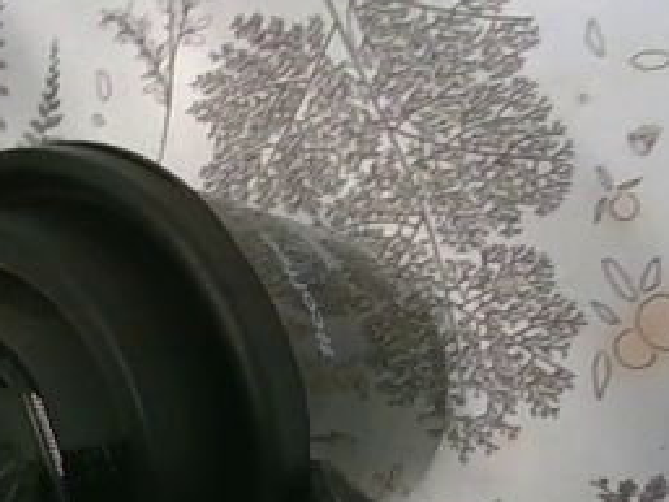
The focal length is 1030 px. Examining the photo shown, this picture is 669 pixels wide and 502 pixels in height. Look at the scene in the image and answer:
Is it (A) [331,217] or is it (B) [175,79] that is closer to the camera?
(A) [331,217]

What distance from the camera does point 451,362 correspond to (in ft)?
0.75

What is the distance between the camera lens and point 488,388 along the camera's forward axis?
0.741ft

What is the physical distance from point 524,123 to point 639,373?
0.189 ft

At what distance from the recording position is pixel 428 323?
0.763 feet

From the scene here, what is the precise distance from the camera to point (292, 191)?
9.84 inches

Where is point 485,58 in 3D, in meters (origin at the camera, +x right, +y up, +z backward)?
(0.032, 0.041, -0.234)

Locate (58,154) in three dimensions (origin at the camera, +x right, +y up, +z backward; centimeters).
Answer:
(-4.1, 1.4, -14.9)

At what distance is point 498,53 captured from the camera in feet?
0.77

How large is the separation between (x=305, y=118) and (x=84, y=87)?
0.07m

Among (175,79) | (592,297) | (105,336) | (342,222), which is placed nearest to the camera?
(105,336)

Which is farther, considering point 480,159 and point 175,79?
point 175,79

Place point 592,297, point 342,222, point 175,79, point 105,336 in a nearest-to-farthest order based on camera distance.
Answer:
1. point 105,336
2. point 592,297
3. point 342,222
4. point 175,79

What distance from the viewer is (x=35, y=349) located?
13.5 centimetres

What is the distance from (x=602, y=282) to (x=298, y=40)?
0.09 m

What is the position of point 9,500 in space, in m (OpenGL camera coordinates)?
(-0.039, -0.030, -0.117)

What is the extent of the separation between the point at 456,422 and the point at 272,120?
8.5cm

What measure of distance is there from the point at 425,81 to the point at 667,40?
5.0 centimetres

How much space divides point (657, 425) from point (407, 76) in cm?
9.3

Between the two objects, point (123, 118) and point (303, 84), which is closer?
point (303, 84)

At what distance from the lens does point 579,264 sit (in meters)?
0.22

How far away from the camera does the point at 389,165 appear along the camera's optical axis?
24.1 cm

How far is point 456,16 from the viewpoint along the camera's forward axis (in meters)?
0.24
